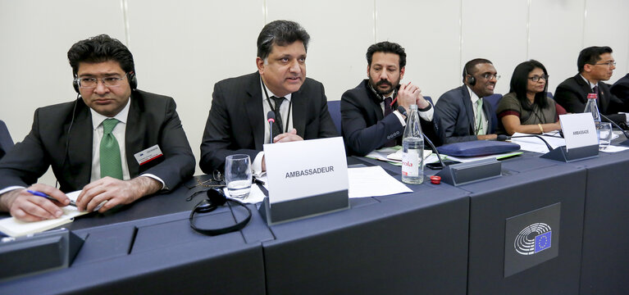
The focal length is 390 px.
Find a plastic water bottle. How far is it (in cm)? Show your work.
Position in the image: (412, 149)
Edge pixels: (412, 183), (413, 105)
Span in the image = sqrt((413 - 412)^2 + (183 - 105)^2) = 78 px
True span: about 27.3 cm
Depth = focal length * true span / span in the image = 390 * 27.3 / 78 = 136.5 cm
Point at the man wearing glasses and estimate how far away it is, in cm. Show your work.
Position in the image: (469, 105)
Edge pixels: (457, 142), (485, 59)
Span in the image = sqrt((485 - 457)^2 + (142 - 59)^2) = 88 px
True span: about 65.5 cm
Depth = focal length * true span / span in the image = 390 * 65.5 / 88 = 290.3 cm
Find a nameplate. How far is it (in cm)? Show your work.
Position in the image: (305, 169)
Edge pixels: (266, 174), (346, 161)
Span in the image = sqrt((346 - 266)^2 + (174 - 161)^2) = 81 px
True span: about 22.8 cm
Depth = focal length * true span / span in the image = 390 * 22.8 / 81 = 109.8 cm
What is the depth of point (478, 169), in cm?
133.3
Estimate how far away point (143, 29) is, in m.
2.93
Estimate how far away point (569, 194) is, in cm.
138.7
